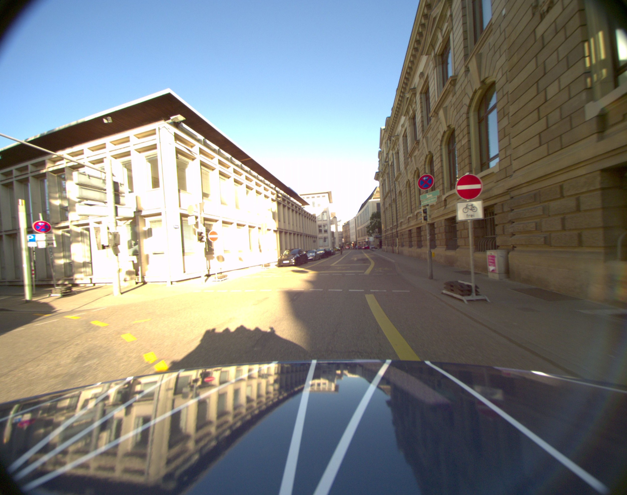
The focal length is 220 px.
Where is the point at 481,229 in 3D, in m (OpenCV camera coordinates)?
(7.23, -0.91, 9.56)

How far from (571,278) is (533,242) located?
4.78 feet

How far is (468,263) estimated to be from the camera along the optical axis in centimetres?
1006

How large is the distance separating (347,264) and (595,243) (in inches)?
572

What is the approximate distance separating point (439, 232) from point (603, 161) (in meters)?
9.64

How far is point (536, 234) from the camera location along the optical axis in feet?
19.5

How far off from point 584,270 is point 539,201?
2.08m

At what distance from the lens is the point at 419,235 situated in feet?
62.8

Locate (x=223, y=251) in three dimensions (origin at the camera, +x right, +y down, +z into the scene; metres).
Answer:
(-6.63, 0.09, 16.04)

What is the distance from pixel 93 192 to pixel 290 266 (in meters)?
13.9

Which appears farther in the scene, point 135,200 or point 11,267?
point 11,267

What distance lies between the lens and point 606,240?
14.3 ft

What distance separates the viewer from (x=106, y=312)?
24.5 feet

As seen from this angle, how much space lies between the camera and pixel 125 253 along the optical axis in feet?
42.9

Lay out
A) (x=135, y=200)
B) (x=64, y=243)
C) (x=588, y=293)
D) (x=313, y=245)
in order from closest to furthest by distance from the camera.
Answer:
(x=588, y=293), (x=135, y=200), (x=64, y=243), (x=313, y=245)

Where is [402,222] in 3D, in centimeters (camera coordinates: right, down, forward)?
(1022, -317, 2562)

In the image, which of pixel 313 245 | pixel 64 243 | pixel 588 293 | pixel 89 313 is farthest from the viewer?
pixel 313 245

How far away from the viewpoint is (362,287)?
8.26m

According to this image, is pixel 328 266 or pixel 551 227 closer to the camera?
pixel 551 227

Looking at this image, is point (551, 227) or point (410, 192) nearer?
point (551, 227)

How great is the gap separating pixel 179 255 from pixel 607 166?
1531 cm

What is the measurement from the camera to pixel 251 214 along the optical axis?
69.4 ft

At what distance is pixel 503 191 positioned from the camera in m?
7.43
